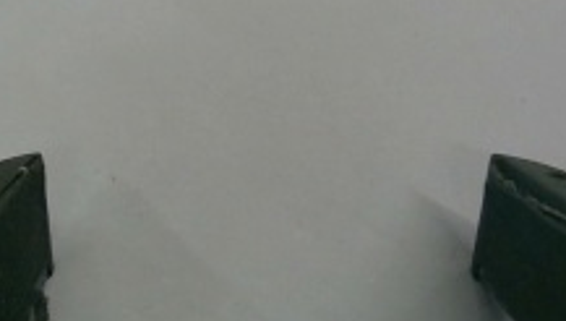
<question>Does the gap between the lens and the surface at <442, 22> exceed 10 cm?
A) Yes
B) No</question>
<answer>A)</answer>
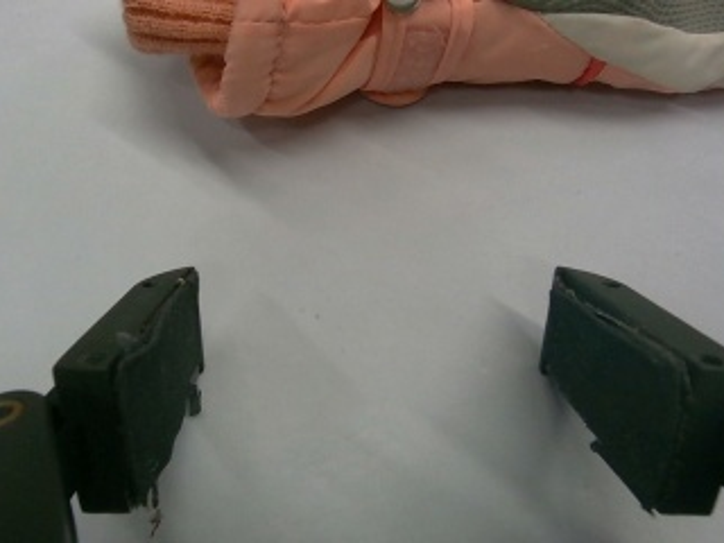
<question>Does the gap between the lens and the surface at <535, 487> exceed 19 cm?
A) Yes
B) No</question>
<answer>B)</answer>
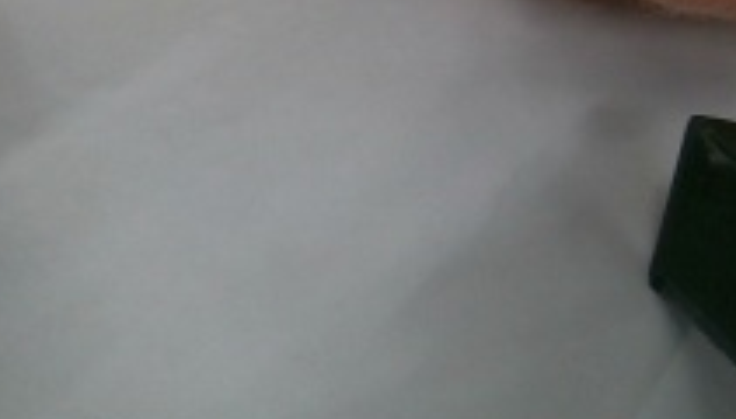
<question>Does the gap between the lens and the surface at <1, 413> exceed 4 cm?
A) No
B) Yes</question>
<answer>B)</answer>
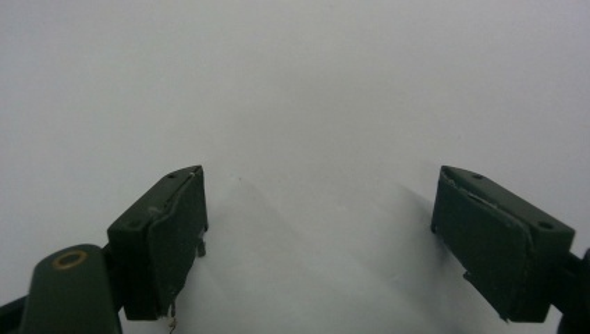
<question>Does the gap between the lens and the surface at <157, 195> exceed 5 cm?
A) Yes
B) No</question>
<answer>A)</answer>
